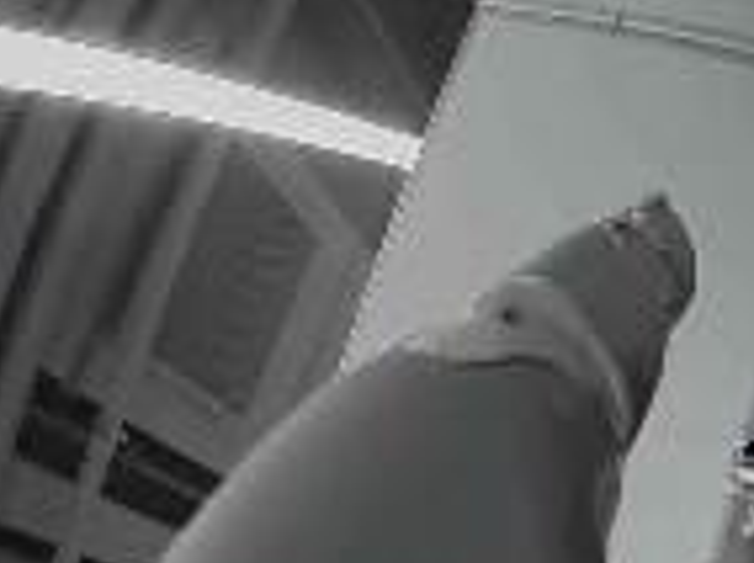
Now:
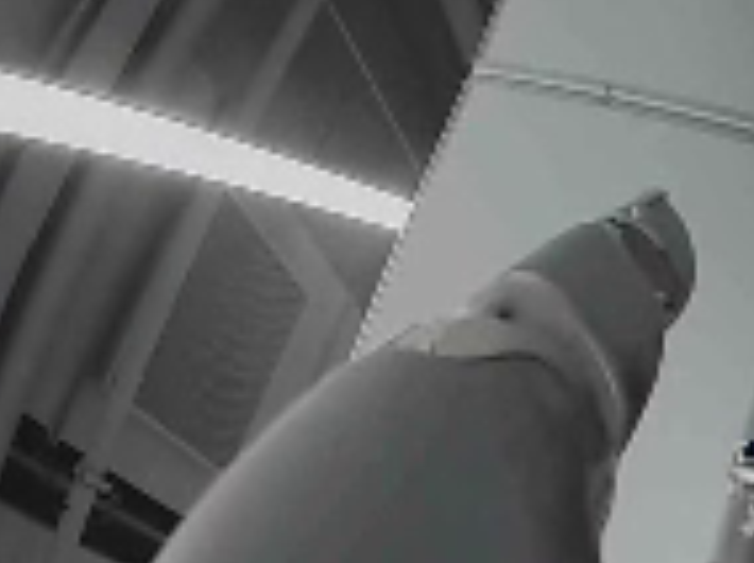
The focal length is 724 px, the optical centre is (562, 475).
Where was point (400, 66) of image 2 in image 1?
[405, 3]
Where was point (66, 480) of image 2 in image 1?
[85, 433]
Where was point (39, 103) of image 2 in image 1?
[46, 57]
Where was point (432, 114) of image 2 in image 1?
[438, 50]
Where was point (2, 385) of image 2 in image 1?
[18, 342]
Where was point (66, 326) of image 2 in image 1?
[79, 280]
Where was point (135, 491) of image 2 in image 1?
[152, 440]
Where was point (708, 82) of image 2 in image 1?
[717, 7]
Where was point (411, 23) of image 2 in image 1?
out of view
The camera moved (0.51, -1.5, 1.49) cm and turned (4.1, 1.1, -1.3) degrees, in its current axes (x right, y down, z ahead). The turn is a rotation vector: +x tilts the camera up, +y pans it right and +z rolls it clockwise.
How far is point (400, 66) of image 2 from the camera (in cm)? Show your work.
In image 1: (405, 3)
Lens distortion: too large to triangulate
Depth by eye: about 334.1 cm
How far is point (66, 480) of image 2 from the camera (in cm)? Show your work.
In image 1: (85, 433)
Lens distortion: too large to triangulate
Depth by eye: about 213.7 cm
